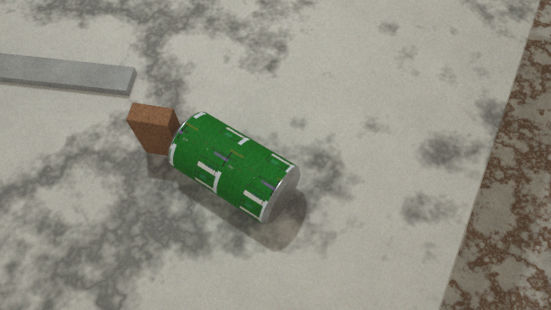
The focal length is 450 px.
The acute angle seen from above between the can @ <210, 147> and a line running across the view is 34°.
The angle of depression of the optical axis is 64°.
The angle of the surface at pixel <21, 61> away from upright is 90°.
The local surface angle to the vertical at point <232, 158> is 83°.
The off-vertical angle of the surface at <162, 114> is 90°.
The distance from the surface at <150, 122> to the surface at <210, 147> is 6 centimetres.
